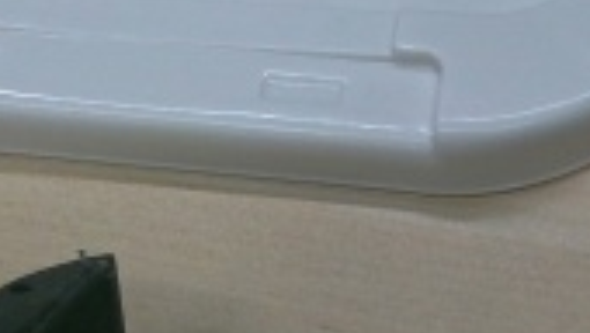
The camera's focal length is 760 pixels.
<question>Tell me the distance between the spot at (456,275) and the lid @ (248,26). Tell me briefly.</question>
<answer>Straight line: 1.9 inches.</answer>
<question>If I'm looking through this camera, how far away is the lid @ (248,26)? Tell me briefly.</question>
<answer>About 4.7 inches from the camera.</answer>
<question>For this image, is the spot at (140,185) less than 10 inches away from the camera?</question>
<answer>yep</answer>
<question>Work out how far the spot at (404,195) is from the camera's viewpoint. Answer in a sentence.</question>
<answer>I'd say 4.4 inches.</answer>
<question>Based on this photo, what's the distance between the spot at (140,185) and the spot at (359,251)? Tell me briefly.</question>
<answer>Around 1.4 inches, point to point.</answer>
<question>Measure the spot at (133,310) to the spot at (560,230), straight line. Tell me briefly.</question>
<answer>Just about 2.4 inches.</answer>
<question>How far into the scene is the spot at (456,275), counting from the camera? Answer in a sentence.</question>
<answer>The camera is 4.0 inches from the spot at (456,275).</answer>
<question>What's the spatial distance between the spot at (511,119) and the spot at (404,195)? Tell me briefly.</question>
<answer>Estimated: 0.8 inches.</answer>
